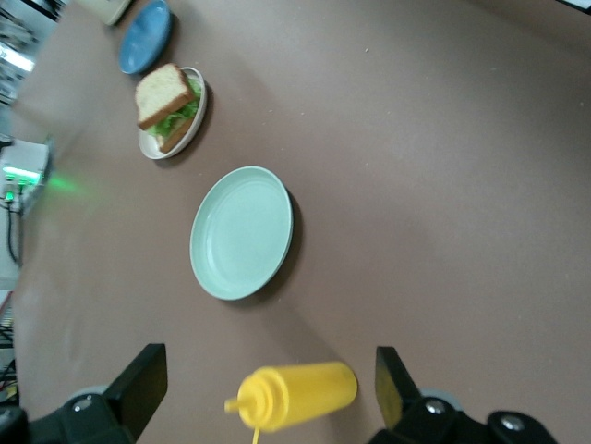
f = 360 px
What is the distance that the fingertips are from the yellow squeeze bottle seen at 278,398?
14.6 cm

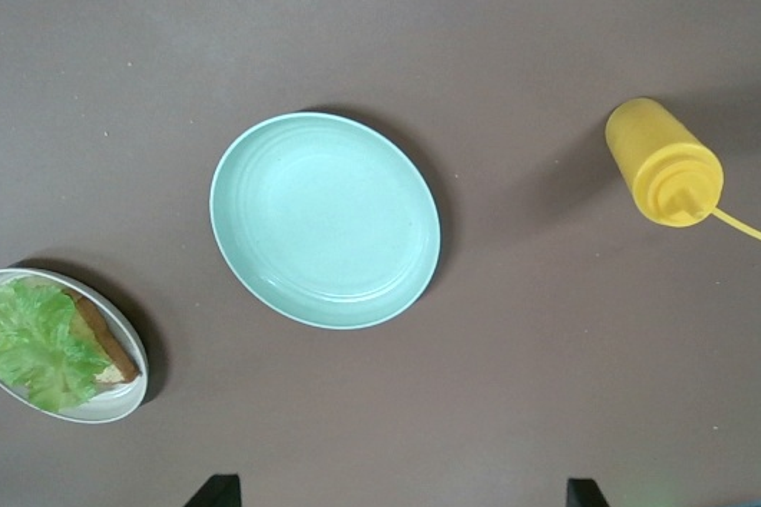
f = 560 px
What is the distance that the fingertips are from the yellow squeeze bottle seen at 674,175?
23.4 cm

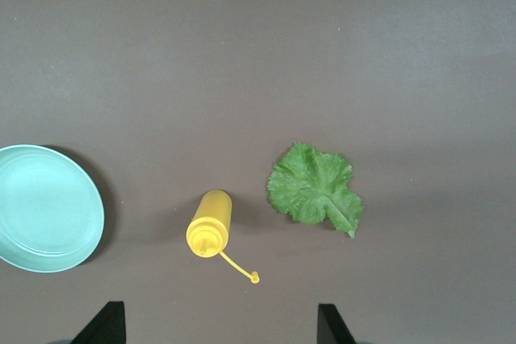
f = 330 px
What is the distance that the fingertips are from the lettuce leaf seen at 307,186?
34.9 cm

